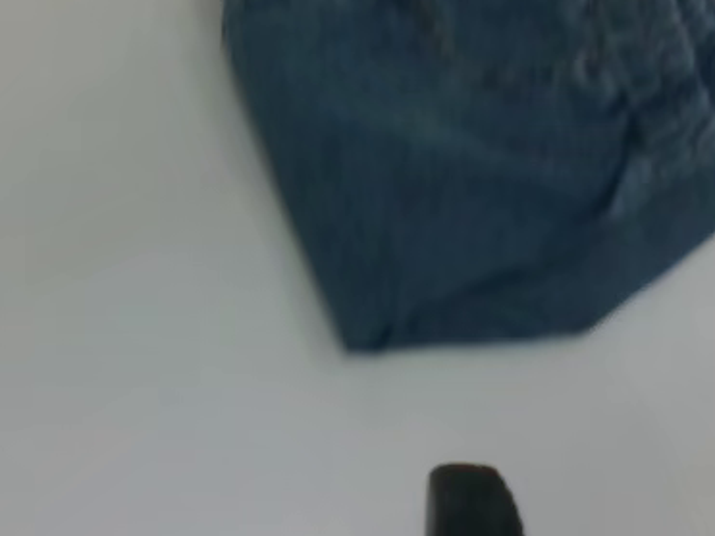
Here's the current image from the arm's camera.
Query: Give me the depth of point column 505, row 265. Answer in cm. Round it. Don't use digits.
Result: Sixty centimetres.
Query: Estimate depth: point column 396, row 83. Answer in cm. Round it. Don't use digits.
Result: Sixty-three centimetres.
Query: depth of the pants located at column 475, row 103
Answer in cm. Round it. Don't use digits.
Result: Sixty-three centimetres.
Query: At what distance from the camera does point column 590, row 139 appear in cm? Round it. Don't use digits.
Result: Sixty-two centimetres.
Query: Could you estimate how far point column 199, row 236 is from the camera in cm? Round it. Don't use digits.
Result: Sixty-two centimetres.
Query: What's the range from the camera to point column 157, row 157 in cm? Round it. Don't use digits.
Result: Sixty-four centimetres.
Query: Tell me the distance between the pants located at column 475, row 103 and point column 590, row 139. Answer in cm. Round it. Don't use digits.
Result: Six centimetres.
